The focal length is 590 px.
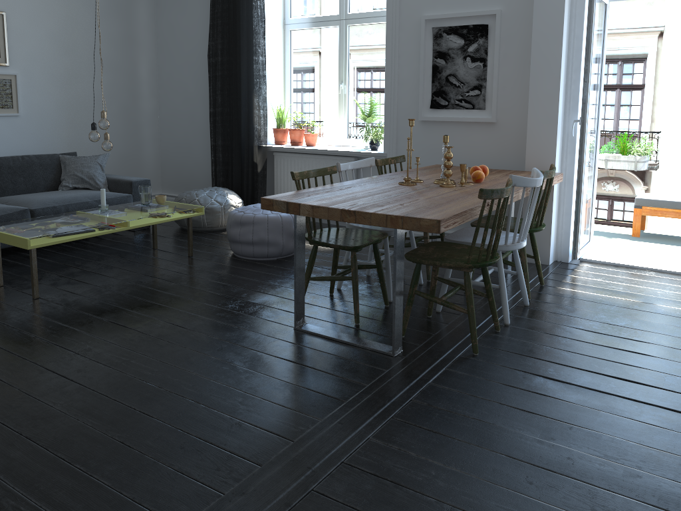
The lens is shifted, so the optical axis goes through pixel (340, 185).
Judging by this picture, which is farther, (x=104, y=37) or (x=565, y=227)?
(x=104, y=37)

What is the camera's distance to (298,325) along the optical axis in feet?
10.4

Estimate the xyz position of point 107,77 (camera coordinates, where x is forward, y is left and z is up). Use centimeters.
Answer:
(643, 256, 119)

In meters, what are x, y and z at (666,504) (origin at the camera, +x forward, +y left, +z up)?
(1.79, -0.99, -0.97)

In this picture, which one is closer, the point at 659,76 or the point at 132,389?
the point at 132,389

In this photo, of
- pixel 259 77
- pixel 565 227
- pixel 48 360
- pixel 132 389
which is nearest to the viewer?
pixel 132 389

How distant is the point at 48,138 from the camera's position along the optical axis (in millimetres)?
5933

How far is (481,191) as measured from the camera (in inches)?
106

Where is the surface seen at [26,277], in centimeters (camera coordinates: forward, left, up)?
(405, 217, -63)

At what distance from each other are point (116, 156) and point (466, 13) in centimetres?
414

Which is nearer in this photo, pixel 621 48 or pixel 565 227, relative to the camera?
pixel 565 227

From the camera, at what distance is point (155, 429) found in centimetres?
218

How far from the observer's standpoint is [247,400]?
94.3 inches

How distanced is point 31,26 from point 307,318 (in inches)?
171

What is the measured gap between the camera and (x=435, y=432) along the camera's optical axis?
2176 mm

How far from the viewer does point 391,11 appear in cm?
517

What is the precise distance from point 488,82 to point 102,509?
158 inches

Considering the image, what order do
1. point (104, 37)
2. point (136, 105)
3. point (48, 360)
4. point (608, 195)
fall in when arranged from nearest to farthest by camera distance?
1. point (48, 360)
2. point (104, 37)
3. point (136, 105)
4. point (608, 195)

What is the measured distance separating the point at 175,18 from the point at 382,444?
5792 mm

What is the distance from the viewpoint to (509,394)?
2462 millimetres

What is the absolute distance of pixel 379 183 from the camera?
3.69m

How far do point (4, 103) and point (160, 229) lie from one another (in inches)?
74.4

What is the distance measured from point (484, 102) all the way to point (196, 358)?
10.3 ft
